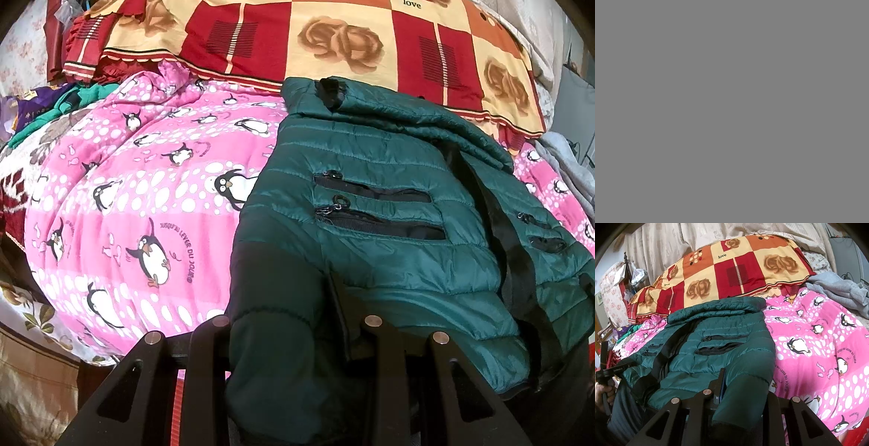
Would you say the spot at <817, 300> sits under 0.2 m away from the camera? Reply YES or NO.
NO
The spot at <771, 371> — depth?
0.099 m
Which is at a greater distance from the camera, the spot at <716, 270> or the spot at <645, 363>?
the spot at <716, 270>
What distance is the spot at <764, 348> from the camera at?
0.127 m
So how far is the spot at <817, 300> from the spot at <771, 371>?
0.325 m
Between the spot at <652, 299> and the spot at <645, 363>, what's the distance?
0.703 m
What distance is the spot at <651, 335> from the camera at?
0.592 m
